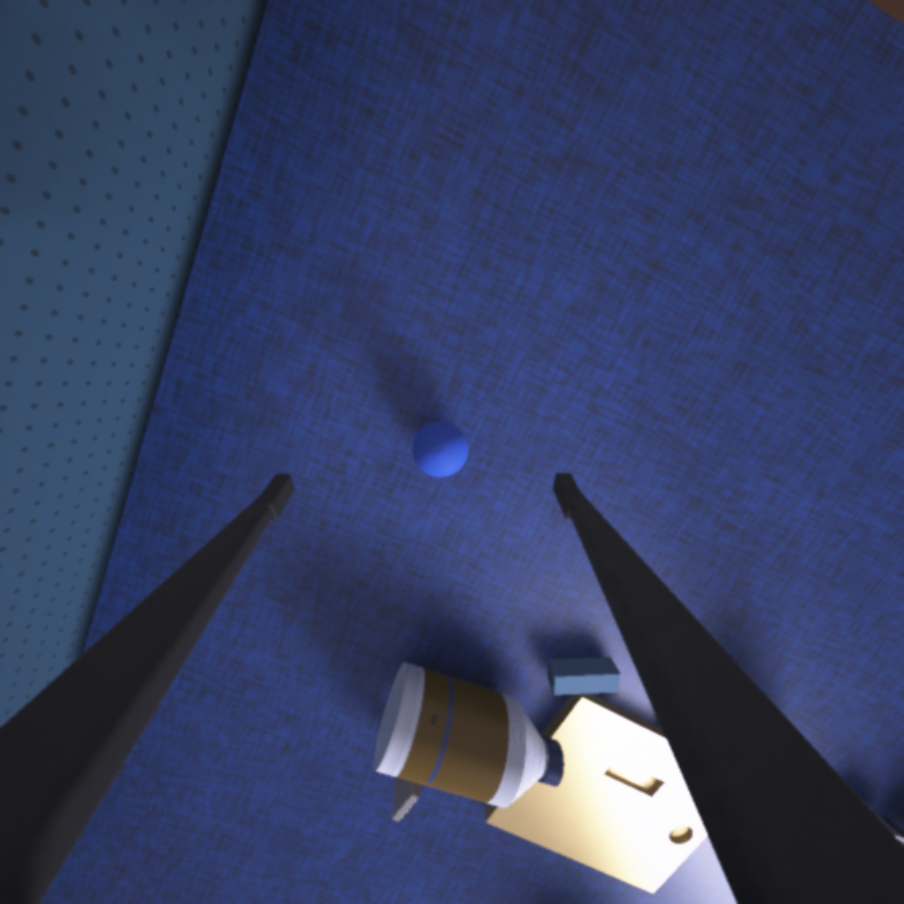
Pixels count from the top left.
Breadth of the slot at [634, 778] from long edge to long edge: 21 millimeters
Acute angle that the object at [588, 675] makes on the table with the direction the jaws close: 1°
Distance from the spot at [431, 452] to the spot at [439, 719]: 194 millimeters
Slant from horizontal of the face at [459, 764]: 19°
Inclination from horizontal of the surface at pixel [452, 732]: 47°
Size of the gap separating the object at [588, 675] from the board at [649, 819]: 12 millimeters
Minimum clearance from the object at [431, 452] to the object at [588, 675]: 195 millimeters
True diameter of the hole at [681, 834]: 25 millimeters
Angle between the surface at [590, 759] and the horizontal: 0°
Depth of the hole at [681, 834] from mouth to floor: 6 millimeters
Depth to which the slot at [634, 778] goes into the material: 7 millimeters
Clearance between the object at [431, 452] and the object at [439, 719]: 158 millimeters
